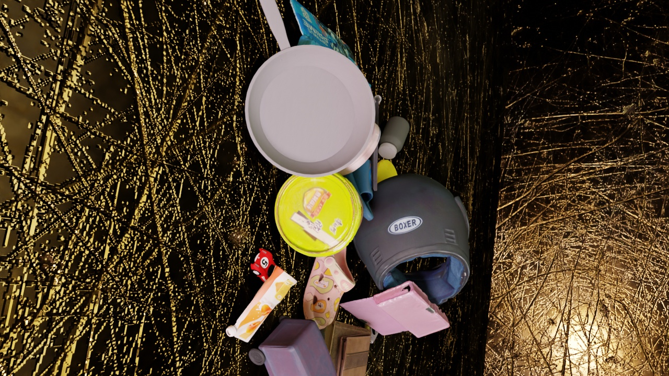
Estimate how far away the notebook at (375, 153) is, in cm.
101.1
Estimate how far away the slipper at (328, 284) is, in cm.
92.4
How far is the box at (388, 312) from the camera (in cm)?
106.9
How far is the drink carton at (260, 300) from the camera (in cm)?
73.5
